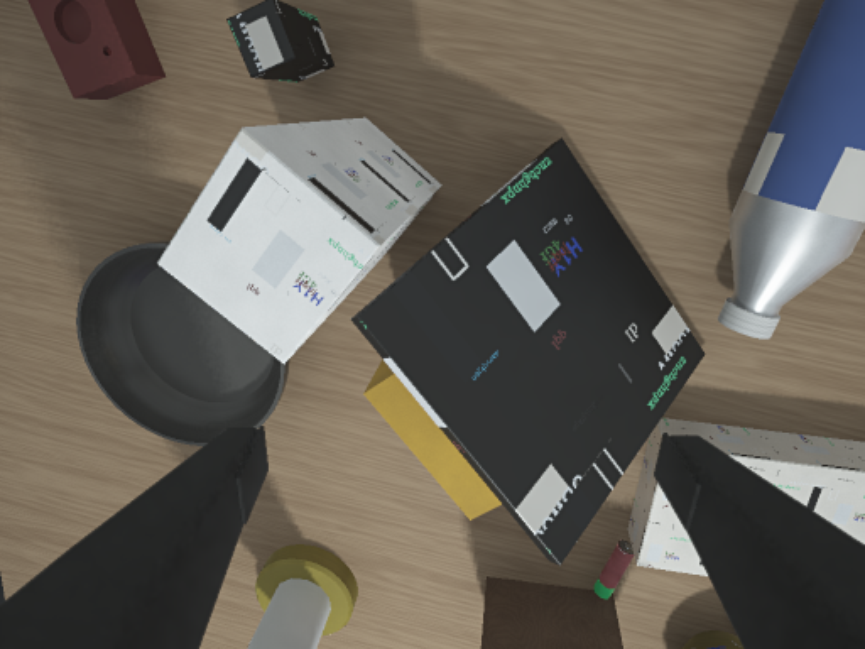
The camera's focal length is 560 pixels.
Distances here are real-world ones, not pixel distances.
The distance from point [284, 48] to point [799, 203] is 271 mm.
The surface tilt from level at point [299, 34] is 90 deg.
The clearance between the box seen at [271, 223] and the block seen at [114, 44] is 117 mm.
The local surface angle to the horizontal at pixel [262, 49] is 0 deg.
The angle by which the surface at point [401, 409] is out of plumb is 90 deg.
